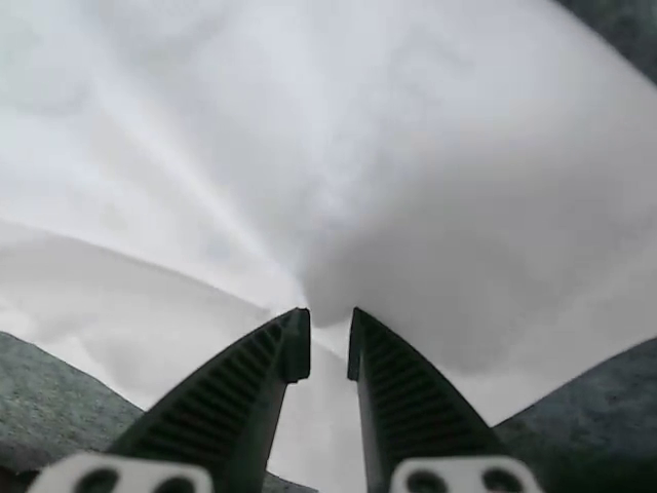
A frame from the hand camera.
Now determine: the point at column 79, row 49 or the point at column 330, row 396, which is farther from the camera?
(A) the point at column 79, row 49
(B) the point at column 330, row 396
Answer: (B)
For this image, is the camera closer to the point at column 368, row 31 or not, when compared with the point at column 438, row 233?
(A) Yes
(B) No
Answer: (A)
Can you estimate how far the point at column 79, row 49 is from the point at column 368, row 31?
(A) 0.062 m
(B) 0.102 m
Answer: (A)
